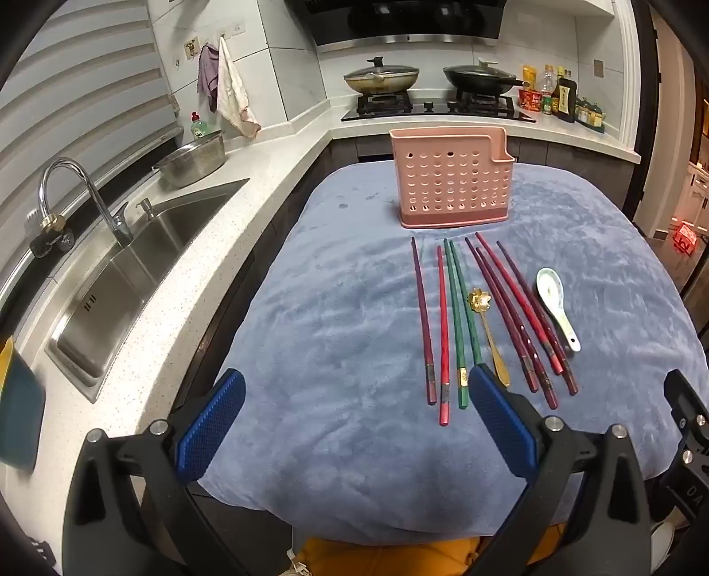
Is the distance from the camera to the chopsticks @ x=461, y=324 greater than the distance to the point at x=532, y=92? no
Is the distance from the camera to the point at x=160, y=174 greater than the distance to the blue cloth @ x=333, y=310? yes
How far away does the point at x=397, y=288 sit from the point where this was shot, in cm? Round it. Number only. 33
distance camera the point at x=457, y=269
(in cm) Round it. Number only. 33
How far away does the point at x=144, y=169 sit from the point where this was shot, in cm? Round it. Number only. 74
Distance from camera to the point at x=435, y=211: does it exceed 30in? no
